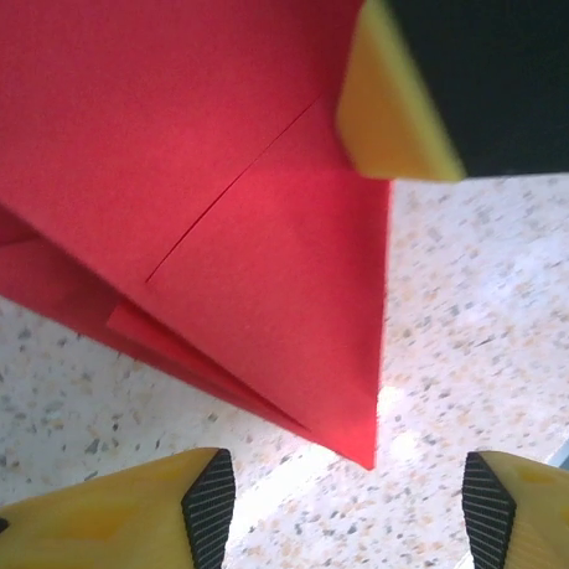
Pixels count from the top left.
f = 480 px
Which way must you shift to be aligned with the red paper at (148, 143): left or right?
left
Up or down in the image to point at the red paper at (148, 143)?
up
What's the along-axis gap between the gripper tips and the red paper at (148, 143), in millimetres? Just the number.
46
